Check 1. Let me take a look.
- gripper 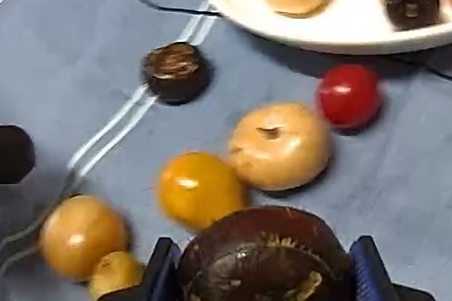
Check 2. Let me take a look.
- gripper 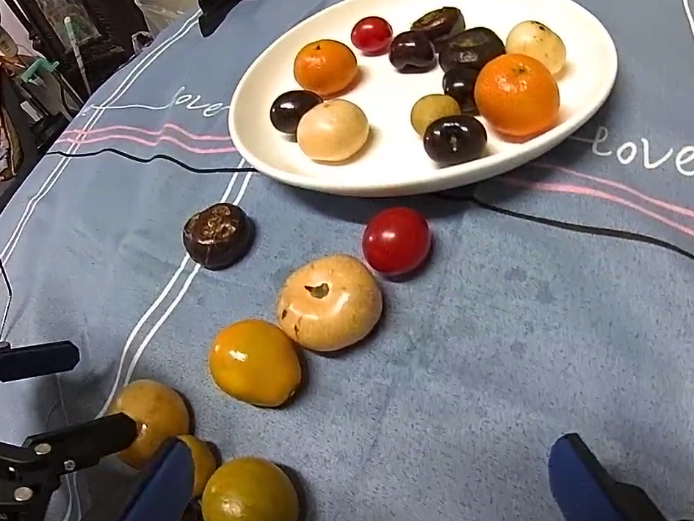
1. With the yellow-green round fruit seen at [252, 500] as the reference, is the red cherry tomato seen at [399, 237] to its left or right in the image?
right
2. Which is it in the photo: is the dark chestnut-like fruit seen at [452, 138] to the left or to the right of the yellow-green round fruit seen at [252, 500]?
right
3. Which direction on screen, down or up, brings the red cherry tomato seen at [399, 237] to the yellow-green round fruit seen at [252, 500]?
down
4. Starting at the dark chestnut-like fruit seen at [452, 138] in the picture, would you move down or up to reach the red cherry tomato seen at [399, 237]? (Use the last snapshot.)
down
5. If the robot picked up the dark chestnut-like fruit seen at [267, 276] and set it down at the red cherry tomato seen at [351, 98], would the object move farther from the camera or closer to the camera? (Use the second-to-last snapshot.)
farther
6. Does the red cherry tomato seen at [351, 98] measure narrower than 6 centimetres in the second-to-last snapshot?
Yes
